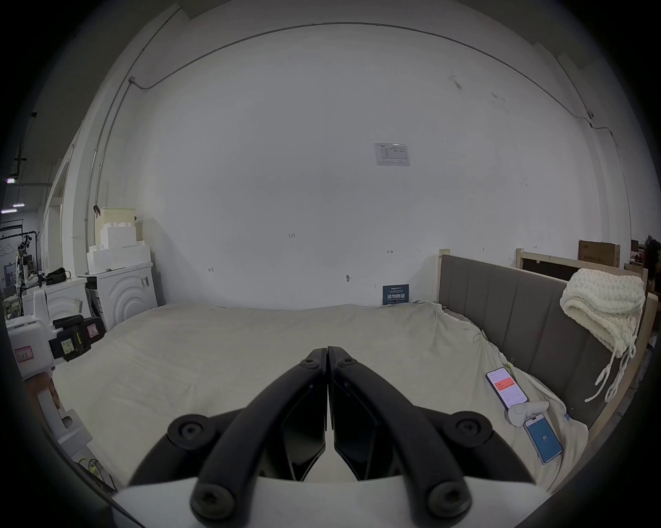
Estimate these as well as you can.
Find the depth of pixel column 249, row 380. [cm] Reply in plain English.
The estimated depth of pixel column 249, row 380 from the camera is 51.6 centimeters.

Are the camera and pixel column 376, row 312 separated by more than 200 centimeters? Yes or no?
no

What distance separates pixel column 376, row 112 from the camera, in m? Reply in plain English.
In this image, the depth of pixel column 376, row 112 is roughly 1.057 meters.

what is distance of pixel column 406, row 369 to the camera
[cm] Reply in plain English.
The distance from the camera to pixel column 406, row 369 is 54.1 centimeters.

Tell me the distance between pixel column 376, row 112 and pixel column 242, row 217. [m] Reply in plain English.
Between pixel column 376, row 112 and pixel column 242, row 217, the distance is 1.170 meters.

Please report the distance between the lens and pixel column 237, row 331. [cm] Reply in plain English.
Pixel column 237, row 331 has a depth from the camera of 85.5 centimeters.

